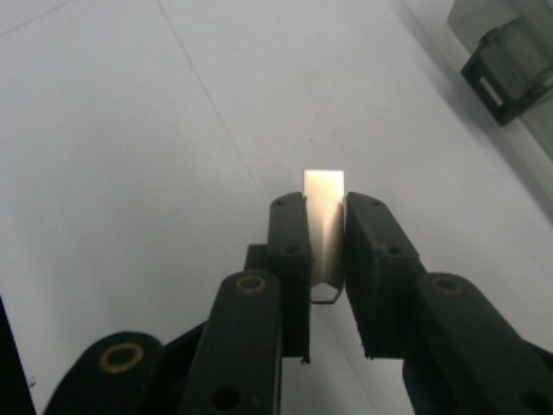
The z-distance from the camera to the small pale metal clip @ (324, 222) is 0.095 m.
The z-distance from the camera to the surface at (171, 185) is 0.152 m.
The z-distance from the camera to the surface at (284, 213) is 0.090 m.
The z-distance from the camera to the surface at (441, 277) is 0.069 m.
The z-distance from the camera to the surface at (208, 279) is 0.142 m.
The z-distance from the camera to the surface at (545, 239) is 0.130 m.
